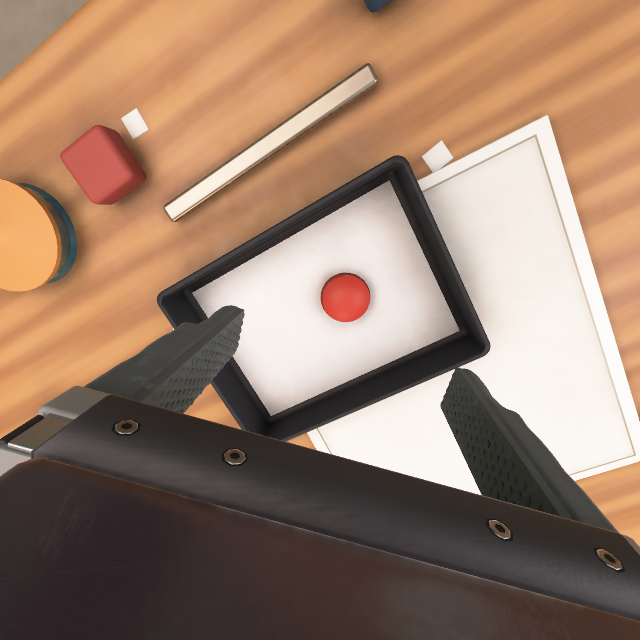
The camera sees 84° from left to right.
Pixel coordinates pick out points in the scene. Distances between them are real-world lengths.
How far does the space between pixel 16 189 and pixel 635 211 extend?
1.796 feet

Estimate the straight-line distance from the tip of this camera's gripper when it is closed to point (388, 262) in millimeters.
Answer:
168

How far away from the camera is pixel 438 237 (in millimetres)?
276

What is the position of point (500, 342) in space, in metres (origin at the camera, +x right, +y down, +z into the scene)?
(0.179, 0.022, 0.350)

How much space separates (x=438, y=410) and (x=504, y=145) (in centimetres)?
25.8

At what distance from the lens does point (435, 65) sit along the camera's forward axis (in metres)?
0.289

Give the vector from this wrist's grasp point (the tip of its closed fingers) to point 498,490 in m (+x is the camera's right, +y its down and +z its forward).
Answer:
(0.047, 0.037, -0.066)

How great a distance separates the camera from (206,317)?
0.361 metres

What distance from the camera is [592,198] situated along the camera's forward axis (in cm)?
30.8

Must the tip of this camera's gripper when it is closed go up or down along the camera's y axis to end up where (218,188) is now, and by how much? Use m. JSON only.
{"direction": "up", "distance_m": 0.139}

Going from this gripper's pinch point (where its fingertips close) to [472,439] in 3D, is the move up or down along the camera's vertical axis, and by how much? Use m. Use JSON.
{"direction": "down", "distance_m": 0.029}

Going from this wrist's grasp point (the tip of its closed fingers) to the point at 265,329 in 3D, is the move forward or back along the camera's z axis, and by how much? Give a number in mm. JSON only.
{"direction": "forward", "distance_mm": 172}

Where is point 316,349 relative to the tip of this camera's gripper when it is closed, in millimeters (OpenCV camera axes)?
(-16, 10, 173)

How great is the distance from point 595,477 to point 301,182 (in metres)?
0.440

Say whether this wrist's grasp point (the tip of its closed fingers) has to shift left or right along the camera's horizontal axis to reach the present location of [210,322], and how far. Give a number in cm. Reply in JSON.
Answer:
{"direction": "left", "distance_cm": 5.9}

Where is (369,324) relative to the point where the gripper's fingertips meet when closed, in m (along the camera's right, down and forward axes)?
(0.036, -0.016, 0.161)

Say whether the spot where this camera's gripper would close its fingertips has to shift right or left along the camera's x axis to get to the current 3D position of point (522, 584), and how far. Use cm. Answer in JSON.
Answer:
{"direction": "right", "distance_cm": 1.9}

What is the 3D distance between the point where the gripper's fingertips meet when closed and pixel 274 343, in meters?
0.185

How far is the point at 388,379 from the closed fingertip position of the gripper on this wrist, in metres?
0.170

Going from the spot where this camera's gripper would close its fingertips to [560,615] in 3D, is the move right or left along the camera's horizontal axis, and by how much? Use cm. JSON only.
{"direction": "right", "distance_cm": 2.2}
